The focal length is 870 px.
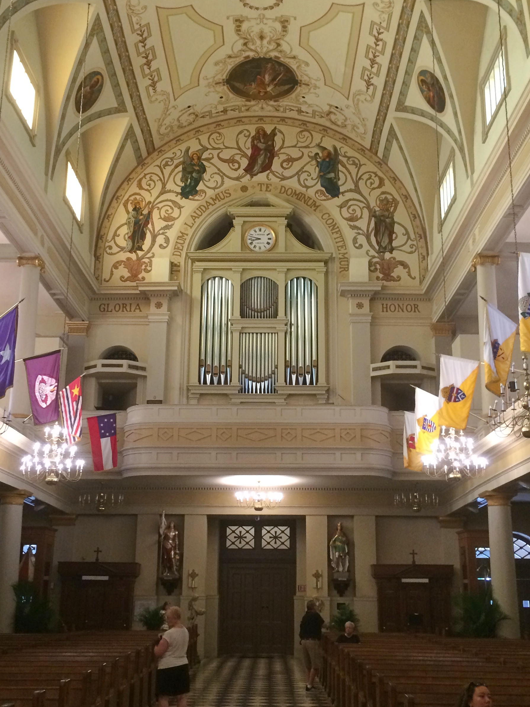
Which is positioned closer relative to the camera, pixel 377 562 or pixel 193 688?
pixel 193 688

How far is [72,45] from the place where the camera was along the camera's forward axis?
20.0m

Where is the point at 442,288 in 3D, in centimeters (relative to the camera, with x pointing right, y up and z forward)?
(506, 185, 2472)

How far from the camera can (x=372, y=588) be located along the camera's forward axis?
24.5 m

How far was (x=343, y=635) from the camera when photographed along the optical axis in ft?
53.7

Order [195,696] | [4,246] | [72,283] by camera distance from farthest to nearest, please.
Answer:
[72,283]
[4,246]
[195,696]

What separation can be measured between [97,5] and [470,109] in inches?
349

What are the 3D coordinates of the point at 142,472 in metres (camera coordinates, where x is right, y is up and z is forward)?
(-3.16, -3.05, 22.32)

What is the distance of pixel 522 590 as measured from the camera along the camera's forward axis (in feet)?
84.5

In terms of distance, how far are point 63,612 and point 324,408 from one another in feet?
31.6

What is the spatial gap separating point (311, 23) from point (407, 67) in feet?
9.30

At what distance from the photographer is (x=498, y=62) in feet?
60.3

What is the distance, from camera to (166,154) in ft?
89.7

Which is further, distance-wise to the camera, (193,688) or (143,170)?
(143,170)

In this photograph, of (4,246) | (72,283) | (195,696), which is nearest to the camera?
(195,696)

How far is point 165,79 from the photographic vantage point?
2423cm

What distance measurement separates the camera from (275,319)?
84.8ft

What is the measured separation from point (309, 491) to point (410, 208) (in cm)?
920

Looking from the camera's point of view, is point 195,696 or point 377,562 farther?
point 377,562

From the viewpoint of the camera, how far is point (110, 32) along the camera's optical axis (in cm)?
2095

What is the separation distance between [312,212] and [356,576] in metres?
11.0

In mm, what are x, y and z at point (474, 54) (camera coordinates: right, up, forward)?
(4718, 6734, 19569)

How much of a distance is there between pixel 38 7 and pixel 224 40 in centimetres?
674
